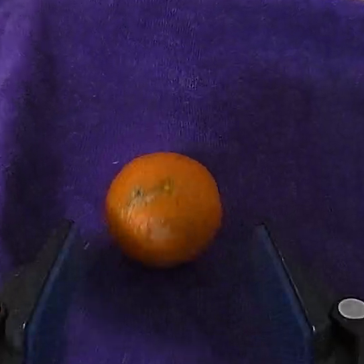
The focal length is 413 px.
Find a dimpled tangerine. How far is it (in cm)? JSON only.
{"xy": [163, 208], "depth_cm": 13.7}
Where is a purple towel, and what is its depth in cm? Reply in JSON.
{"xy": [309, 96], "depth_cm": 20.5}
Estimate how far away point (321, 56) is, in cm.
21.3
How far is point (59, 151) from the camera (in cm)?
16.8
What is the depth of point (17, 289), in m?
0.082
